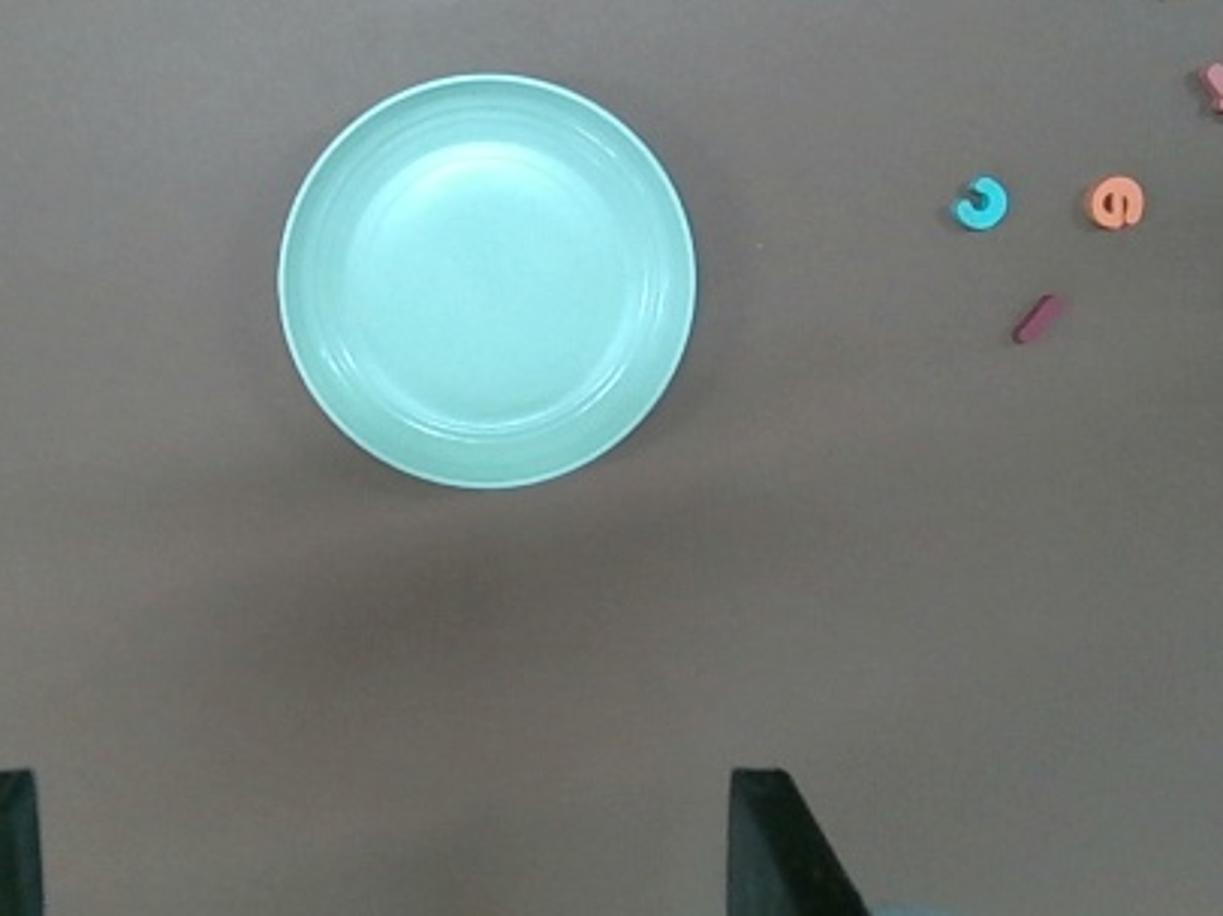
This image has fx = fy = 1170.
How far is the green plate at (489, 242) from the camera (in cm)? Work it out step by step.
Real span ≈ 19.6 cm
Opposite edges: (281, 281), (694, 281)
Span in pixels = 694 − 281 = 413 px
Distance = focal length × real span / span in pixels = 1170 × 19.6 / 413 = 55.5 cm
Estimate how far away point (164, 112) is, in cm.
56.2
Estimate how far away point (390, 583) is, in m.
0.60
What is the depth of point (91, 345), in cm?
57.9
